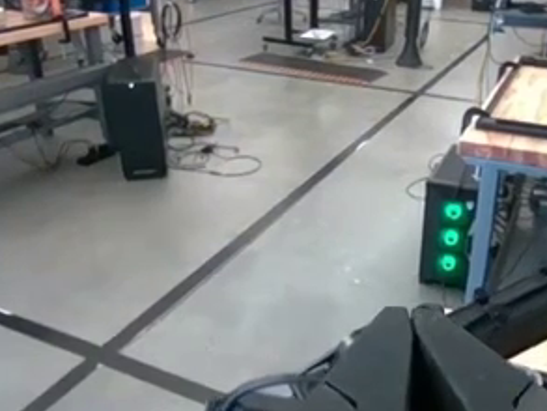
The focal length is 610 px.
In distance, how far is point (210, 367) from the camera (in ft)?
7.182

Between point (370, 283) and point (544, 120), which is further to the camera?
point (370, 283)

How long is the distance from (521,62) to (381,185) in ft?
3.948

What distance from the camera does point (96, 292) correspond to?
2.666 m

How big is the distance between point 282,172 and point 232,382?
6.154ft

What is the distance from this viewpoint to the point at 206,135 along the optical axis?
14.591ft

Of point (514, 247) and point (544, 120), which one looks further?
point (514, 247)

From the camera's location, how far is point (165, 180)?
3.733 metres

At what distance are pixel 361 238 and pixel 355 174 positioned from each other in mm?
839

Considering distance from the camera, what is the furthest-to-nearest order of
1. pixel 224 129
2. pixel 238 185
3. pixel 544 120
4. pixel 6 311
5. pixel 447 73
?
pixel 447 73 > pixel 224 129 > pixel 238 185 > pixel 6 311 > pixel 544 120

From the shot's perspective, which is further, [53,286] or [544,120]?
[53,286]

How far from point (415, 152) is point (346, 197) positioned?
2.970ft

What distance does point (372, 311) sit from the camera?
244.9 cm

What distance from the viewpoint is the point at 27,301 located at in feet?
8.634

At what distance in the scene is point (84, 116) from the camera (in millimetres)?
4202

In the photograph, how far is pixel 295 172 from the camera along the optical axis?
378.2 centimetres

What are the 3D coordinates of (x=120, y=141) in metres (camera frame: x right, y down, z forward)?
(-0.867, -0.369, 3.679)

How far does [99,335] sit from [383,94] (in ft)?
12.231

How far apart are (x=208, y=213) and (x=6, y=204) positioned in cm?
110.1

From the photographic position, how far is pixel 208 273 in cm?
277.0

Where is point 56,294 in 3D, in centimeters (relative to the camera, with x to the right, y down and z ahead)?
(-89.3, 37.5, 266.5)

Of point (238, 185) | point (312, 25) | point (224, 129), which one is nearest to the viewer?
point (238, 185)

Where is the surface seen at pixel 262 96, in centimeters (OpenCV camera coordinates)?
(-7.5, -94.1, 534.3)
